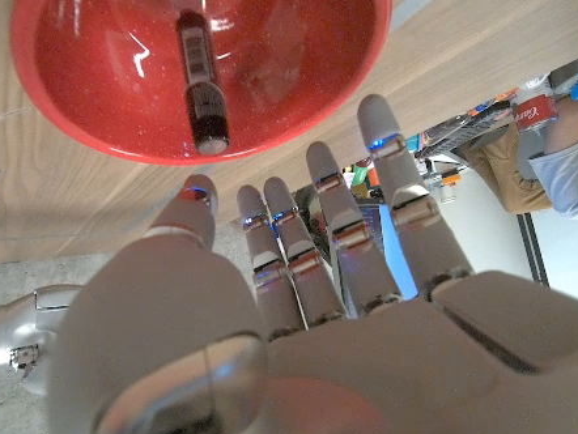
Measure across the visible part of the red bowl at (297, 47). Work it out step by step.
True size ≈ 15.8 cm
Opposite edges: (21, 82), (360, 82)
Size in the image = 360 − 21 = 339 px
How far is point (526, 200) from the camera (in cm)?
130.1
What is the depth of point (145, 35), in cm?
16.4
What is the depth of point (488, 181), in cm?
138.4
